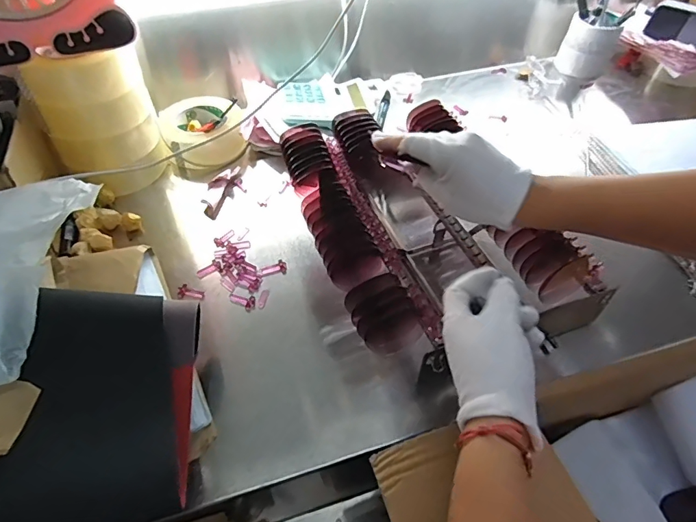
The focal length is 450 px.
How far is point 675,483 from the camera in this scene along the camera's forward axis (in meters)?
0.514

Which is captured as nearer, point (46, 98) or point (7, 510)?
point (7, 510)

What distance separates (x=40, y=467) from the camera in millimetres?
323

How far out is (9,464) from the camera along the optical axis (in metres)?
0.312

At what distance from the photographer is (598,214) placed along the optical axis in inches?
14.30

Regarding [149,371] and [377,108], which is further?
[377,108]

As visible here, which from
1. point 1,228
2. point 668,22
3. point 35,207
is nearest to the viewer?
point 1,228

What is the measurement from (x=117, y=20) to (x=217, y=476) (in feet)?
1.581

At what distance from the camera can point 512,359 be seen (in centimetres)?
30.9

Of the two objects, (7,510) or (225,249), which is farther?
(225,249)

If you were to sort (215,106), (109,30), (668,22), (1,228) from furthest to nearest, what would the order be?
(668,22) > (215,106) > (109,30) > (1,228)

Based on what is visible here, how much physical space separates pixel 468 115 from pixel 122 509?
28.28 inches

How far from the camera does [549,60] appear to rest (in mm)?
899

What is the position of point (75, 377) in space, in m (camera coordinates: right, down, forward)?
(-0.228, 0.097, 0.358)

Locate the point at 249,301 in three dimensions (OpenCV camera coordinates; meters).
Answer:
(-0.113, 0.046, 0.497)

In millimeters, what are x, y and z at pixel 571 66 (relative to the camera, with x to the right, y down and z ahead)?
(415, -364, 864)

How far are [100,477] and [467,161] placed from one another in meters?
0.388

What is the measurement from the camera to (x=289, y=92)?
0.721 m

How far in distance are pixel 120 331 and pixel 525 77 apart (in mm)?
804

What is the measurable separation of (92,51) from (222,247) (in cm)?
26.3

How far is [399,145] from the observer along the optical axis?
0.392 metres

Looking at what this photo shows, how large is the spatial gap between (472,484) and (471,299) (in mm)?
138

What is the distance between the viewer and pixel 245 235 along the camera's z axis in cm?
56.4
